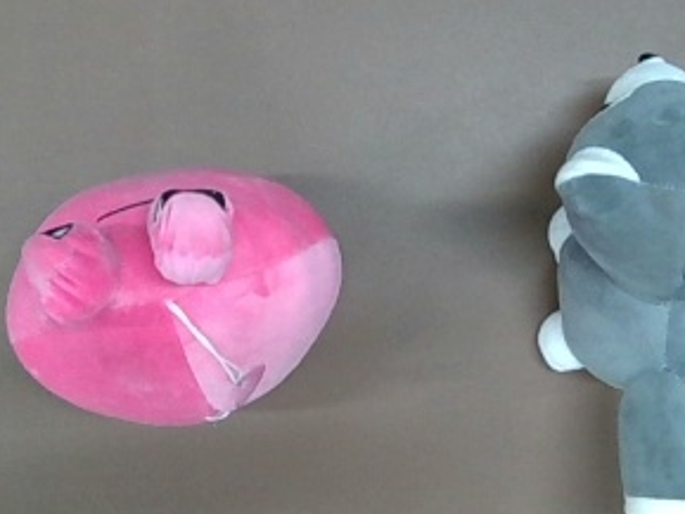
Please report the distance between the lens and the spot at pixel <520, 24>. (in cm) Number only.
59.1

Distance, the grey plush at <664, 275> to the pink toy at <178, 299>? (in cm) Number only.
24.9

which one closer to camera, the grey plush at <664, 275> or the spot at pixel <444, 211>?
grey plush at <664, 275>

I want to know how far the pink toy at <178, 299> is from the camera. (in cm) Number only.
46.3

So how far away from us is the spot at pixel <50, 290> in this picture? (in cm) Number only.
41.8

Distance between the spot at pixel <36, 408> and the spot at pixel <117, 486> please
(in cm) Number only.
7.5

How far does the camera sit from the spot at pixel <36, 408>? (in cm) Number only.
62.6

